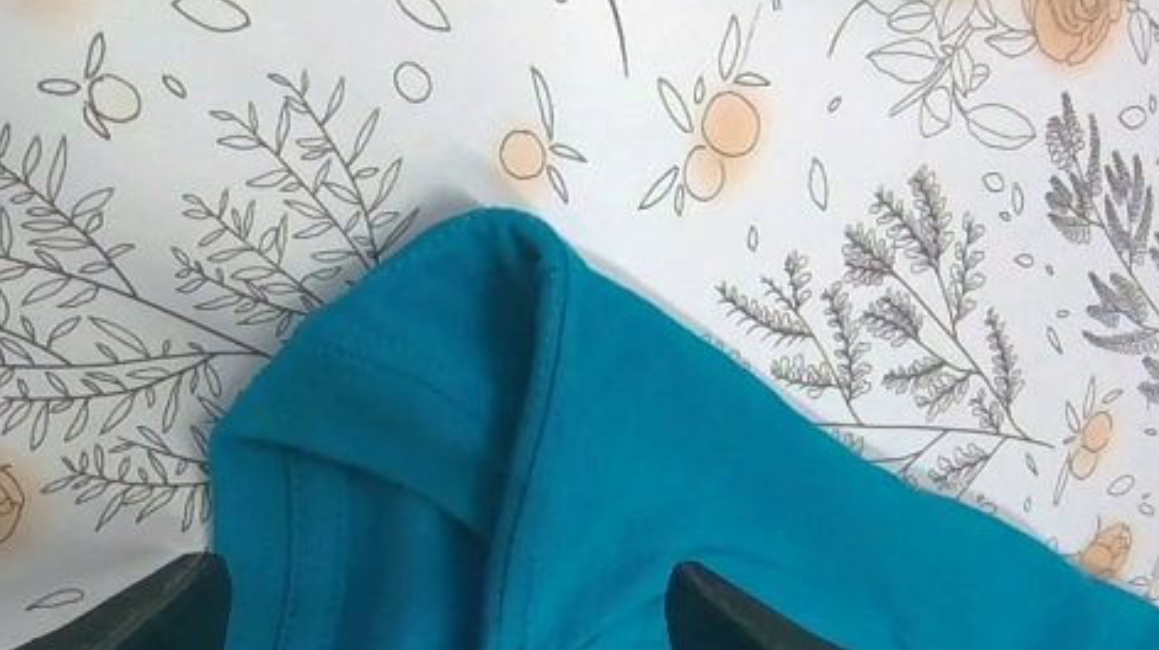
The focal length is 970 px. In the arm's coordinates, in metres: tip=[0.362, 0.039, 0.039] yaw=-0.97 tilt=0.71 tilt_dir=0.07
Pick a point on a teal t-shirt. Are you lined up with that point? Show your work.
Teal t-shirt: at (471, 473)
Going straight down, the gripper lands at: (398, 543)
Error right in the picture ≈ 0.012 m
Error up in the picture ≈ 0.012 m
Picture right, in the arm's axes = (cos(yaw), sin(yaw)) = (cos(-0.97), sin(-0.97)) = (0.565, -0.825)
Picture up, in the arm's axes = (-sin(yaw), cos(yaw)) = (0.825, 0.565)
Move = error right × picture right + error up × picture up = 0.012 × (0.565, -0.825) + 0.012 × (0.825, 0.565) = (0.017, -0.003) m
Target = tip + move = (0.362, 0.039) + (0.017, -0.003) = (0.379, 0.036) m
Distance to move = √(0.017² + (-0.003)²) = 0.017 m
Lined up (within 0.02 m)? 0.017 < 0.02, so yes
